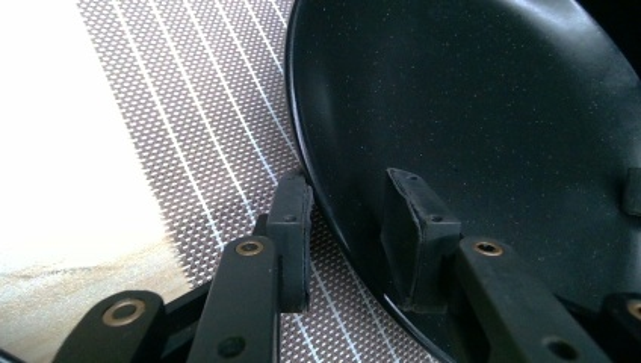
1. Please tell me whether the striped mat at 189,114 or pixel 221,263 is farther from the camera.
The striped mat at 189,114
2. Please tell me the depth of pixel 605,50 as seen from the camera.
20.2 cm
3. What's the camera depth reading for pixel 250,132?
12.4 cm
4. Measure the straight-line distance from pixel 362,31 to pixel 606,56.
16.8 cm
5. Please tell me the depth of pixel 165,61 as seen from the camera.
12.1 cm
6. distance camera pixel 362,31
14.6 cm
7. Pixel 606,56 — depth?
20.1 cm
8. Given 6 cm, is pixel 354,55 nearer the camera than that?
No
